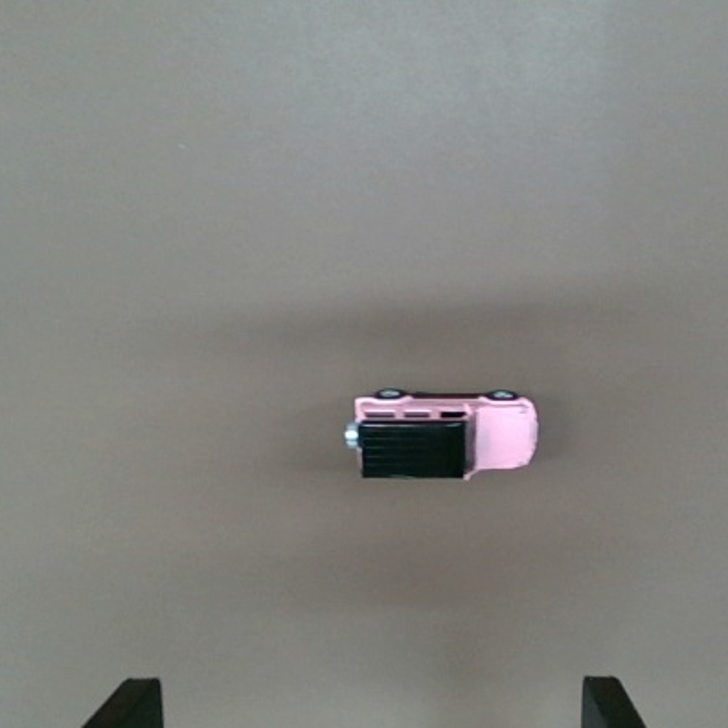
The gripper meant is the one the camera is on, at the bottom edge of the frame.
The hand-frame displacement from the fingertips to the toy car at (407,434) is 0.1 inches right, 1.1 inches up and 12.2 inches forward.
